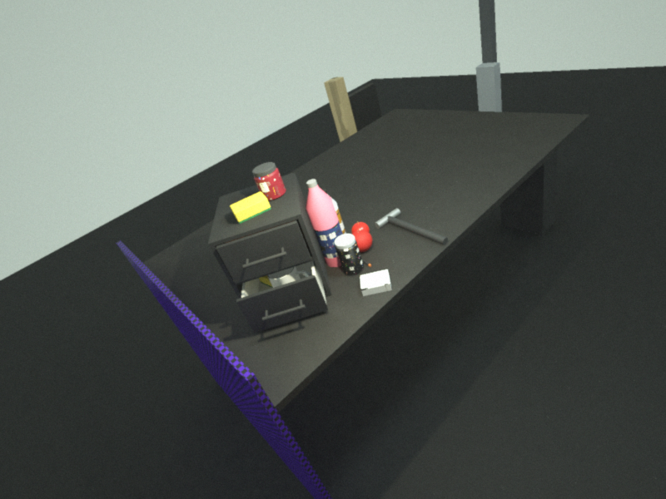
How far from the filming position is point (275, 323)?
1.18 meters

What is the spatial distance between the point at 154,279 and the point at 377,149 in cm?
129.4

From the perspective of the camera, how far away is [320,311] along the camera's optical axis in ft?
3.86

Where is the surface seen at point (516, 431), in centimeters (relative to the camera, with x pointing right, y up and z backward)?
(74.3, -73.6, -159.8)

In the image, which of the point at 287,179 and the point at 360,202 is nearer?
the point at 287,179

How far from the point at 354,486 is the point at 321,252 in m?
0.98

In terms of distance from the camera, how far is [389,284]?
3.866 feet

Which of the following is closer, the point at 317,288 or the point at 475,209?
the point at 317,288

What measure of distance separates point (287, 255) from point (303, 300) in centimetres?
13.9

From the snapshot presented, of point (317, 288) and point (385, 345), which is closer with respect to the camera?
point (317, 288)

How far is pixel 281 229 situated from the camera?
42.64 inches

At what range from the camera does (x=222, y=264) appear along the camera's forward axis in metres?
1.13

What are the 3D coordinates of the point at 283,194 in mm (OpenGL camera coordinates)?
(-151, 169, -1206)

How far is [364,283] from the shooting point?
120.9cm

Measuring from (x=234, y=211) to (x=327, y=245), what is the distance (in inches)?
13.29

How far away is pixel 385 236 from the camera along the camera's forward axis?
1426 millimetres

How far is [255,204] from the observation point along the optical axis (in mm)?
1128
